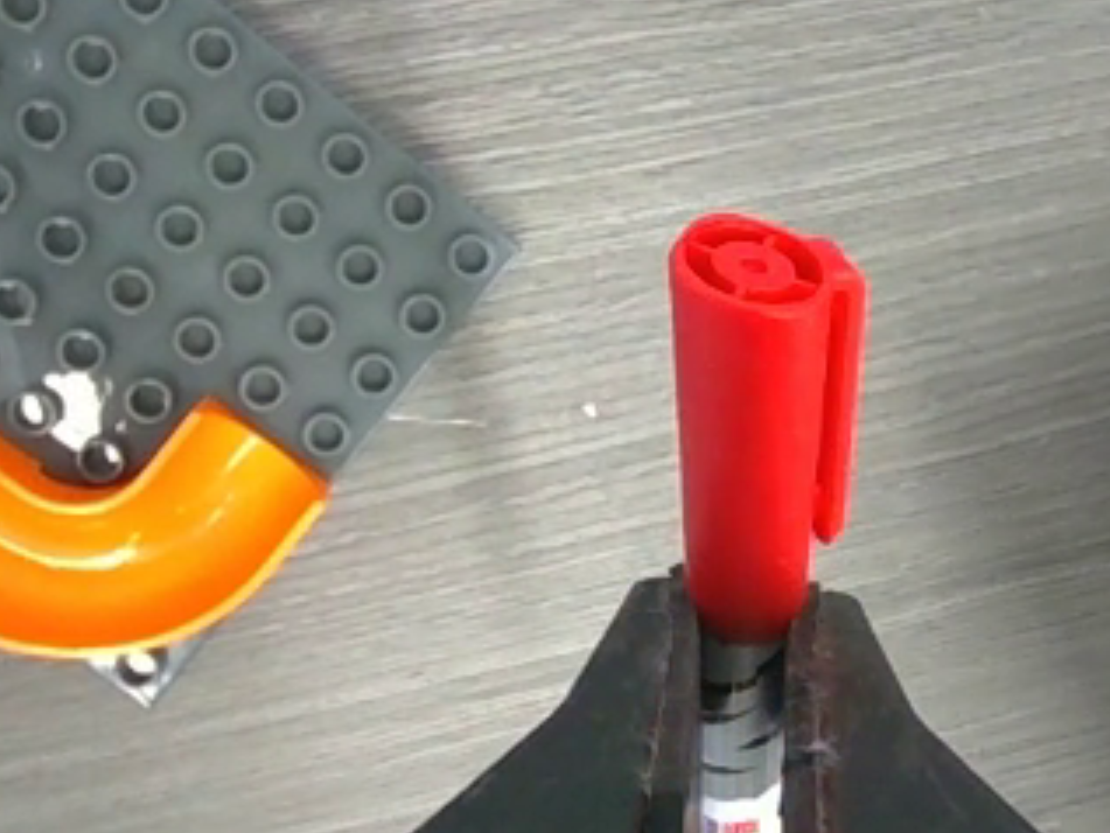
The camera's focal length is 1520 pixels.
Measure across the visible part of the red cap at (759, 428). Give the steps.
Real span ~ 1.4 cm
Endpoints: (681, 428), (852, 428)
Span in the image = 852 - 681 = 171 px
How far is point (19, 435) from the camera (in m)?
0.307
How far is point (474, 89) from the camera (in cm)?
31.9
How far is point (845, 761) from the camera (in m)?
0.096
